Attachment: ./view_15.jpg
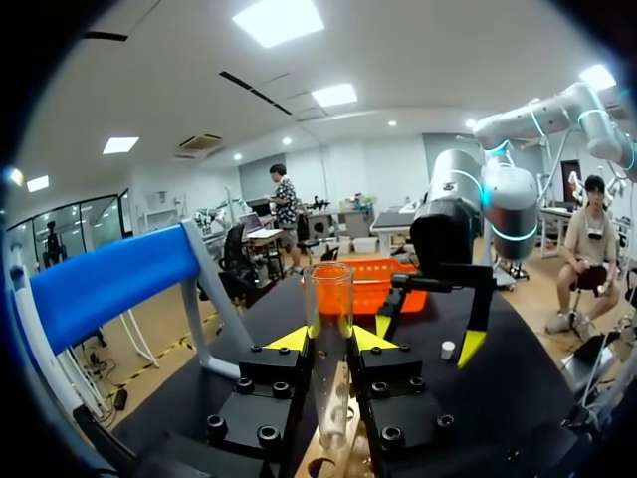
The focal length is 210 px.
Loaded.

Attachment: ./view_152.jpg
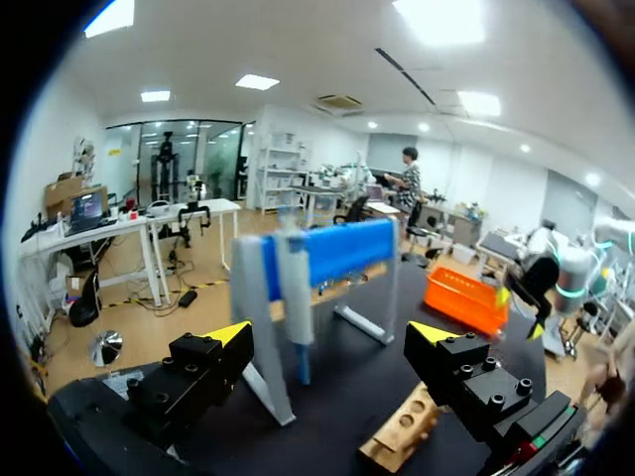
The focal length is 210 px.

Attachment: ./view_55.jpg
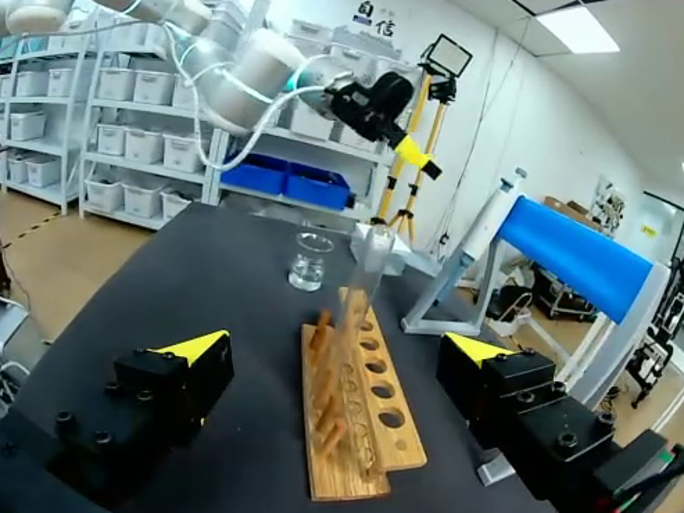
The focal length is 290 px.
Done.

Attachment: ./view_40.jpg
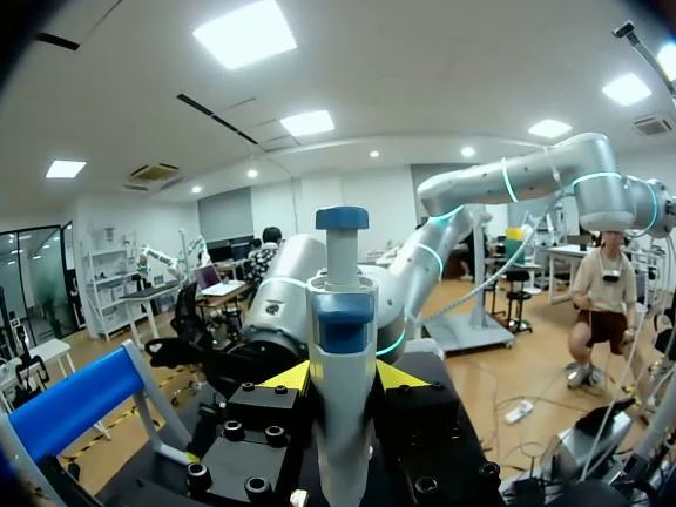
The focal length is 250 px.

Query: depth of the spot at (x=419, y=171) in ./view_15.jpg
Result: The spot at (x=419, y=171) in ./view_15.jpg sits 456 cm from the camera.
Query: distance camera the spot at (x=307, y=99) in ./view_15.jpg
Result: The spot at (x=307, y=99) in ./view_15.jpg sits 259 cm from the camera.
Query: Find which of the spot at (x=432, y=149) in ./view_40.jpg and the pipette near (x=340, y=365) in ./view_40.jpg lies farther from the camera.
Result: Of the spot at (x=432, y=149) in ./view_40.jpg and the pipette near (x=340, y=365) in ./view_40.jpg, the more distant from the viewpoint is the spot at (x=432, y=149) in ./view_40.jpg.
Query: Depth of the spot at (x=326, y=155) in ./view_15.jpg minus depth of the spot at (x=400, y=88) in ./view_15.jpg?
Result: Taking the spot at (x=400, y=88) in ./view_15.jpg as the reference, the spot at (x=326, y=155) in ./view_15.jpg is farther away by 271 cm.
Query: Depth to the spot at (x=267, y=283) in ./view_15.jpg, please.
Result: Seen from the camera, the spot at (x=267, y=283) in ./view_15.jpg lies at a depth of 258 cm.
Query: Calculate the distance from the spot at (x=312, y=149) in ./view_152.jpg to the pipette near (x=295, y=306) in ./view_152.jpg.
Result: The segment joining the spot at (x=312, y=149) in ./view_152.jpg and the pipette near (x=295, y=306) in ./view_152.jpg has a length of 531 cm.
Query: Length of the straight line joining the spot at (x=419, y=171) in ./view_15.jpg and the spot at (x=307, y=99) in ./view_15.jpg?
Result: distance from the spot at (x=419, y=171) in ./view_15.jpg to the spot at (x=307, y=99) in ./view_15.jpg is roughly 322 cm
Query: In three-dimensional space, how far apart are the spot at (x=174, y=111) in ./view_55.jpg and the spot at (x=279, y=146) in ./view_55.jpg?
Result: The distance separating the spot at (x=174, y=111) in ./view_55.jpg and the spot at (x=279, y=146) in ./view_55.jpg is roughly 92 cm.
